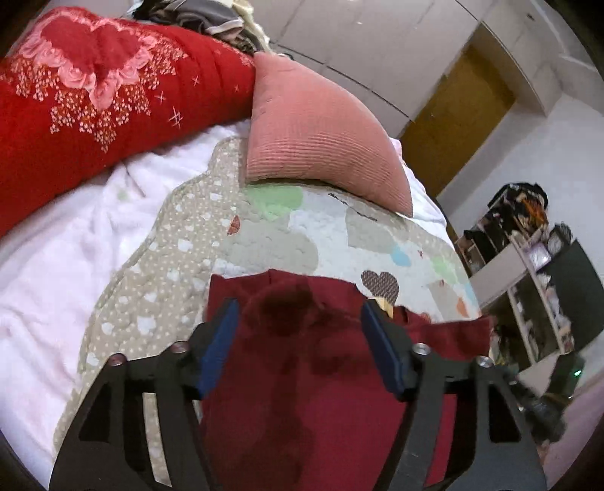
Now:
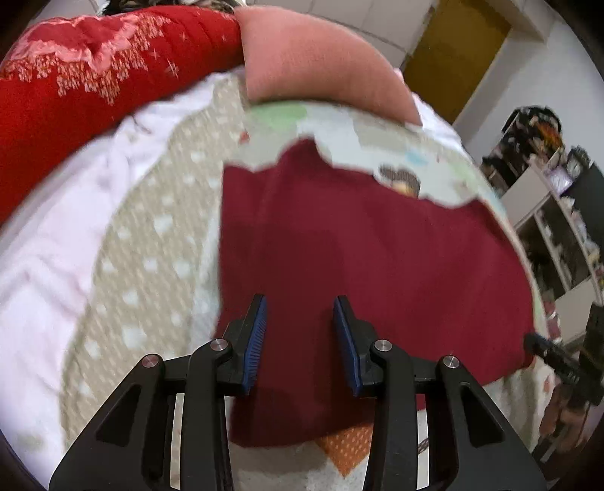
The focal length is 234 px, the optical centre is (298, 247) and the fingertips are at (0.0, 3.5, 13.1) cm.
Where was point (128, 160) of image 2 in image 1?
[115, 228]
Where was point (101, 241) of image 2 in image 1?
[85, 328]
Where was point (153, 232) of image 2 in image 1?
[137, 332]
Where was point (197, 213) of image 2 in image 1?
[180, 318]
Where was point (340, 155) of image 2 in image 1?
[326, 255]
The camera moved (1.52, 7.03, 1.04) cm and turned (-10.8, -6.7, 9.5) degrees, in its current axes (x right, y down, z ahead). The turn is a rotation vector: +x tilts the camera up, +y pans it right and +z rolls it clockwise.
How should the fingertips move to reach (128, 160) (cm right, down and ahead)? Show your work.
Match in image 1: (115, 228)
Lens distortion: too large to triangulate
Estimated depth ≈ 19.4 cm
Right of the camera ≈ -18.8 cm
Down from the camera ≈ -9.6 cm
From the fingertips = (right, down, depth) - fingertips = (-18.8, -9.6, 19.4) - (0.0, 3.5, 13.1) = (-18.8, -13.1, 6.3) cm
If I closed now, would that point be between the fingertips? no
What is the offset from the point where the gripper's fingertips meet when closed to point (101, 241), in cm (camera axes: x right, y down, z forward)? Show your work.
Match in image 1: (85, 328)
Lens distortion: too large to triangulate
Estimated depth ≈ 13.9 cm
Right of the camera ≈ -16.0 cm
Down from the camera ≈ -0.5 cm
From the fingertips = (right, down, depth) - fingertips = (-16.0, -0.5, 13.9) - (0.0, 3.5, 13.1) = (-16.0, -4.0, 0.8) cm
If I closed now, would that point be between the fingertips? no
